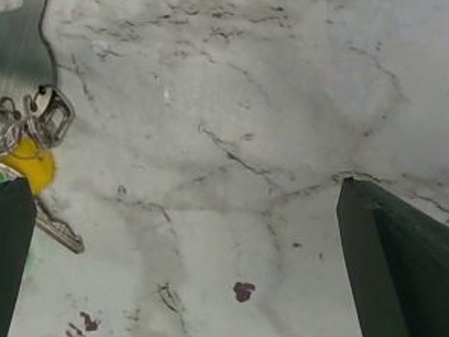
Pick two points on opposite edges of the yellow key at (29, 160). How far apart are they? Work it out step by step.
Physical span ≈ 2.1 cm
Opposite edges: (15, 147), (50, 181)
Span in the image = √((50 - 15)² + (181 - 147)²) = 49 px
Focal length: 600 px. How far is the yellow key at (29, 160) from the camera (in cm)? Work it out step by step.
Distance from the camera = focal length × physical span / span in the image = 600 × 2.1 / 49 = 25.7 cm
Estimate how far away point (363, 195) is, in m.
0.128
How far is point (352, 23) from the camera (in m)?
0.183
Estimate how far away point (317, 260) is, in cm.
20.7
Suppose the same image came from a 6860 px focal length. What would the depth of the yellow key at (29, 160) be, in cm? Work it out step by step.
Distance from the camera = focal length × physical span / span in the image = 6860 × 2.1 / 49 = 294.0 cm
